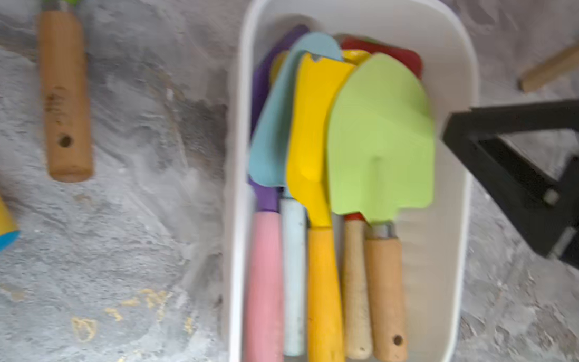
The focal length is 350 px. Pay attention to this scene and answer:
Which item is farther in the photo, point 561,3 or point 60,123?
point 561,3

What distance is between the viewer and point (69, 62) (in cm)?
17.9

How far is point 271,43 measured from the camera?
8.79 inches

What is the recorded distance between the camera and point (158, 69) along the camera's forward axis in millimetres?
220

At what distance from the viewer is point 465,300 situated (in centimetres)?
33.7

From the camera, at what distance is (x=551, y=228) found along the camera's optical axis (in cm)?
16.0

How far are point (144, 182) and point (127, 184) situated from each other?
10 millimetres

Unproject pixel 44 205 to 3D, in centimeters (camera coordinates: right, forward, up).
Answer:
(-14.1, 19.3, -1.3)

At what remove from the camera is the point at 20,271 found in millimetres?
187

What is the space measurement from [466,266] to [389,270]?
14.5 centimetres

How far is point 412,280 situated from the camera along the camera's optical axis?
0.266 m

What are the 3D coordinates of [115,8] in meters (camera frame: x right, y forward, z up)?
(-0.103, 0.211, 0.093)

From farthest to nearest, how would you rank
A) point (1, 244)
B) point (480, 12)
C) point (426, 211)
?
point (480, 12) > point (426, 211) > point (1, 244)

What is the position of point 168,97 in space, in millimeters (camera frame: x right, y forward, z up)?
(-77, 223, 48)

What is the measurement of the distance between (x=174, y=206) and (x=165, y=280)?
0.149ft

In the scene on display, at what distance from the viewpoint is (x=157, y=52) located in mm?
220

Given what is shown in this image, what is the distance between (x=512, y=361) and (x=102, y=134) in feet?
1.406

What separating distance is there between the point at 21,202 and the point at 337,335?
0.661 feet

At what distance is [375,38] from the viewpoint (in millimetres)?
235

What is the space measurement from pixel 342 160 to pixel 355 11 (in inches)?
3.11

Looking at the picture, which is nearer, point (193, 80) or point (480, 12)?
point (193, 80)

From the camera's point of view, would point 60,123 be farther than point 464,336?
No

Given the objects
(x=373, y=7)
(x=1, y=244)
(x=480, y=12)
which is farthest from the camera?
(x=480, y=12)
